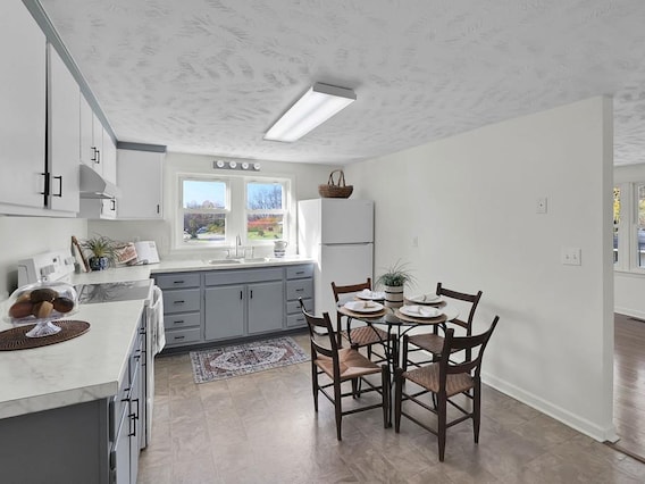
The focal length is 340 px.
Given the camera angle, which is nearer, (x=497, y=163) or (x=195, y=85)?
(x=195, y=85)

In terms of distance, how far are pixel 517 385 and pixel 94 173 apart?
11.1 ft

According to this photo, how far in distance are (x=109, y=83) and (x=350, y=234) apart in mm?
2946

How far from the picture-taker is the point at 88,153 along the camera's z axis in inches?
80.9

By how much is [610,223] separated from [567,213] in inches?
9.9

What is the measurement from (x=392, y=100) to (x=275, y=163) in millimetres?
2566

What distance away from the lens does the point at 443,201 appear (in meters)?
3.48

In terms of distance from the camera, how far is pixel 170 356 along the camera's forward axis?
3.58 metres

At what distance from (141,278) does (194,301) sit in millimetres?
822

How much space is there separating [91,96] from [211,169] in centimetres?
207

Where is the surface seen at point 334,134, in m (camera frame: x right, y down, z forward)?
(0.11, -1.05, 3.28)

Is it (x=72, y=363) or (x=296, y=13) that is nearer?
(x=72, y=363)

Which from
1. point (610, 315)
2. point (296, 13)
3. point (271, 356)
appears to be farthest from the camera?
point (271, 356)

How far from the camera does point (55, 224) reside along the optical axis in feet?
8.59

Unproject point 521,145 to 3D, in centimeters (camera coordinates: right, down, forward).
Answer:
(161, -78, 274)

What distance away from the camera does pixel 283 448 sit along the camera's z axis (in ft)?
6.94

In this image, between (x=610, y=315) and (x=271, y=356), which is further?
(x=271, y=356)

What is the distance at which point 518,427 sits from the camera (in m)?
2.36

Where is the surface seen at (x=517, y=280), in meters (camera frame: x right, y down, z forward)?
(1.60, 0.31, 2.78)

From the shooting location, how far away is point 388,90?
2.21 meters

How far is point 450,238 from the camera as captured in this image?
3.40 m

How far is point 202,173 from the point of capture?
14.0 ft

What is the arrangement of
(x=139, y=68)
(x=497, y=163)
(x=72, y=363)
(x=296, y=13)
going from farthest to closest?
(x=497, y=163)
(x=139, y=68)
(x=296, y=13)
(x=72, y=363)
